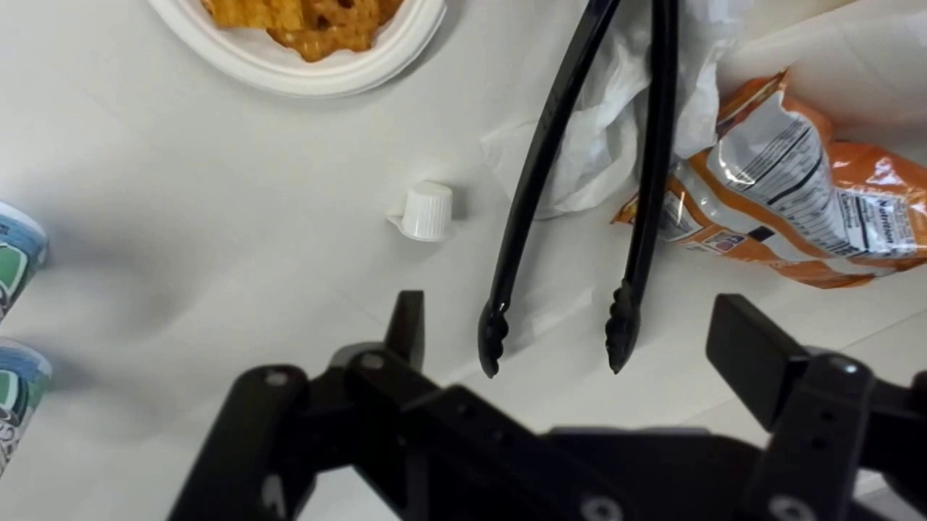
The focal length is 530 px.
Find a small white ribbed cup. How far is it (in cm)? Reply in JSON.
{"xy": [423, 225], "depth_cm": 31.8}
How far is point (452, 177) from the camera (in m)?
0.33
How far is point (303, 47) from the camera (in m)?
0.27
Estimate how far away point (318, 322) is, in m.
0.40
